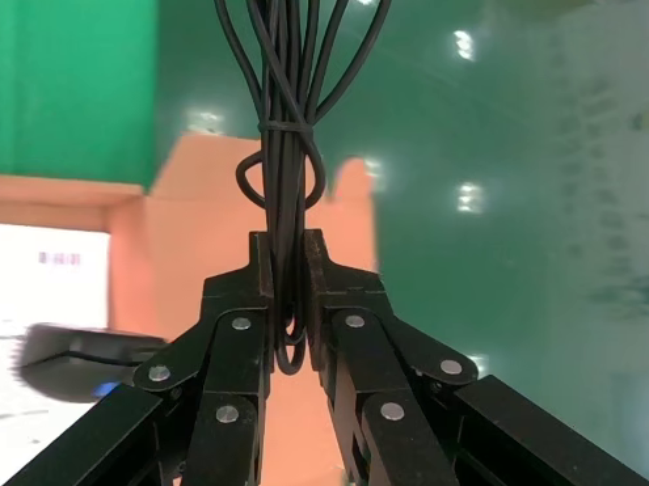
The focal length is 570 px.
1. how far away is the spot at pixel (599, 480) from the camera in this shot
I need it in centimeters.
8.2 centimeters
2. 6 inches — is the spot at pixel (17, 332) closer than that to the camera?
no
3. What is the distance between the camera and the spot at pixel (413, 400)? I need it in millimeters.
94 millimeters
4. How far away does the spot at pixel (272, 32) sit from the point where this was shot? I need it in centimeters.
13.2 centimeters
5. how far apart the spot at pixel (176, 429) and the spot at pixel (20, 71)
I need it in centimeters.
35.7 centimeters
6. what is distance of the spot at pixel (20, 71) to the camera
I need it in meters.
0.366 meters
